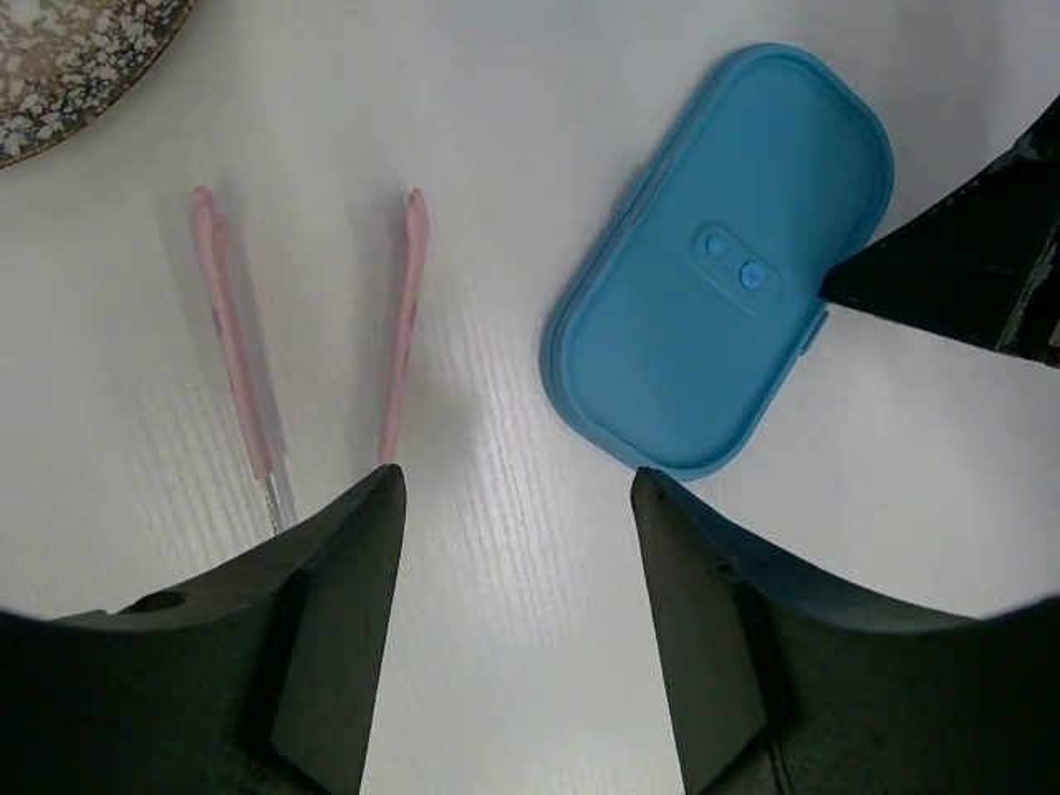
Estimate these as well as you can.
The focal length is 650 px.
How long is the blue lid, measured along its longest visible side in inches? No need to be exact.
Approximately 7 inches
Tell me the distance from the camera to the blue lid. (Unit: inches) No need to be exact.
Approximately 10 inches
